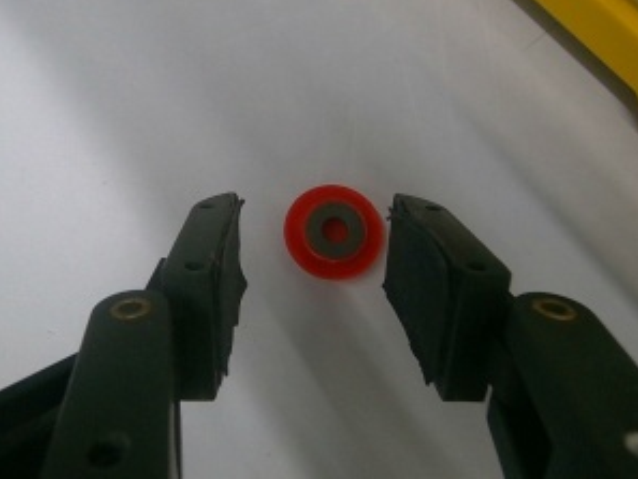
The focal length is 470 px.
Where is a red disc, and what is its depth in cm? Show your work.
Location: (334, 226)
Opposite edges: (289, 210), (377, 254)
Size in the image = √((377 − 289)² + (254 − 210)²) = 98 px
Real size ≈ 2.9 cm
Depth = focal length × real size / size in the image = 470 × 2.9 / 98 = 13.9 cm
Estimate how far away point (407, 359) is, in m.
0.136
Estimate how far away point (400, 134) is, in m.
0.156
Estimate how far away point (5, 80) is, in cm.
16.0
